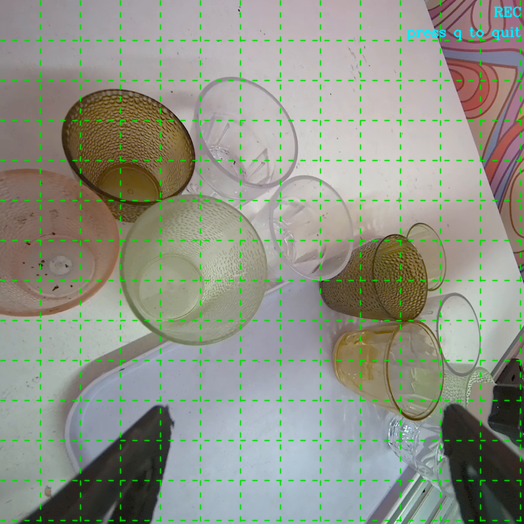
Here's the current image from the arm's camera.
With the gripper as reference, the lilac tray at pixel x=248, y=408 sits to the left.
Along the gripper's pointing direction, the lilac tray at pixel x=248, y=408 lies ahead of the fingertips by 12 cm.
